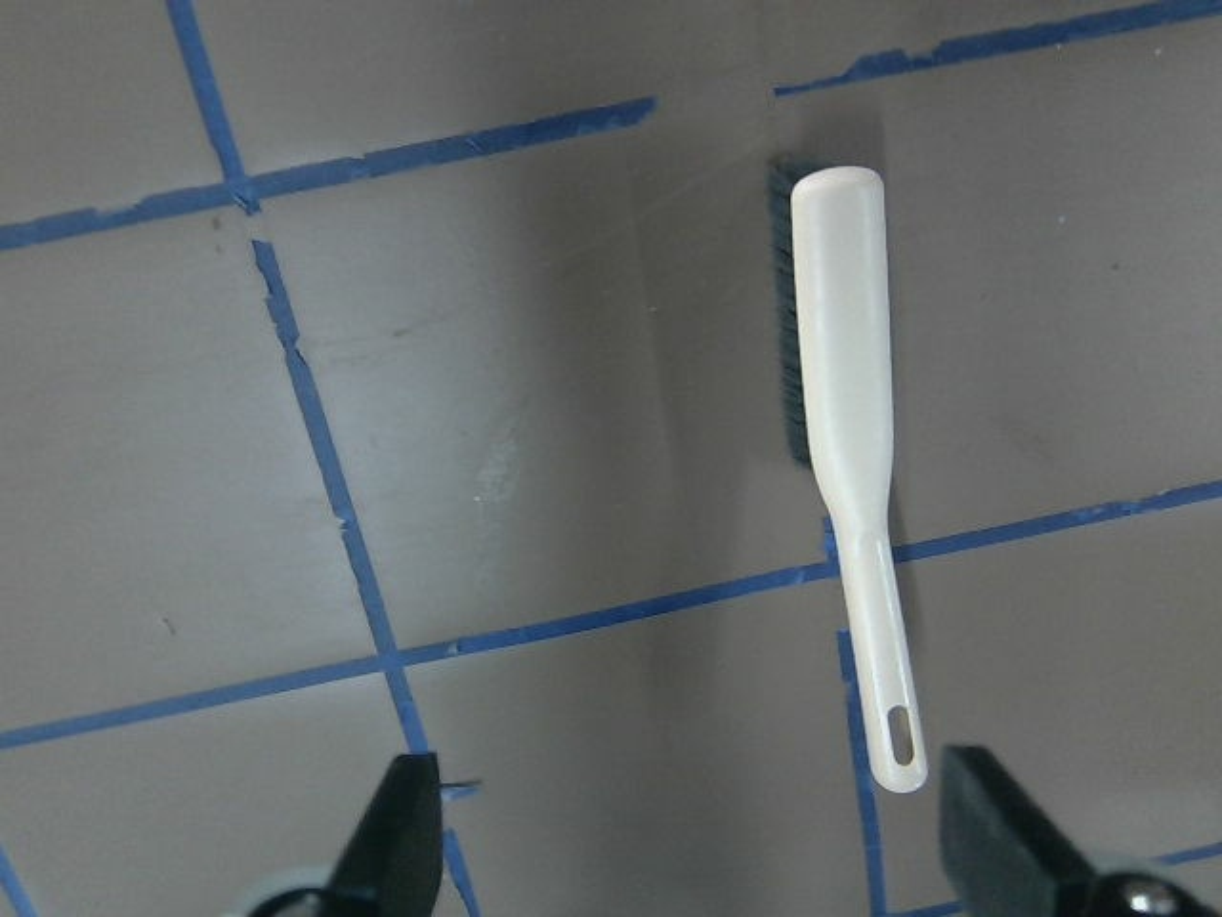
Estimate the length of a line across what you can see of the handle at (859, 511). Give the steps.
True size ≈ 27.2 cm
Edges: (833, 169), (880, 783)
Size in the image = √((880 - 833)² + (783 - 169)²) = 616 px
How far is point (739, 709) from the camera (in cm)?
49.2
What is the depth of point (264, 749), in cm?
47.5
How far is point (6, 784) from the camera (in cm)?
47.0
